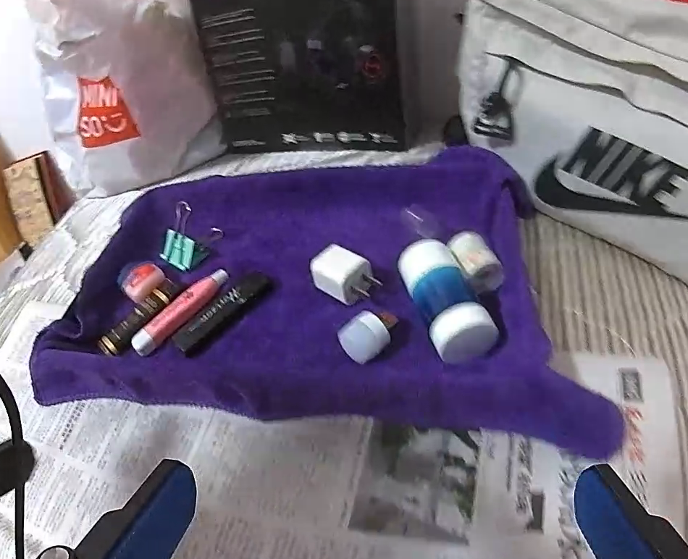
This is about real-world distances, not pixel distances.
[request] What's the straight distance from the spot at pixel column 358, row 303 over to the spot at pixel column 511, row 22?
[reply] around 24.7 centimetres
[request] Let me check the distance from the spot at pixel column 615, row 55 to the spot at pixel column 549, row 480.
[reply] around 28.9 centimetres
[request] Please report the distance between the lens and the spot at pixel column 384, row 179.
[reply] around 36.3 centimetres
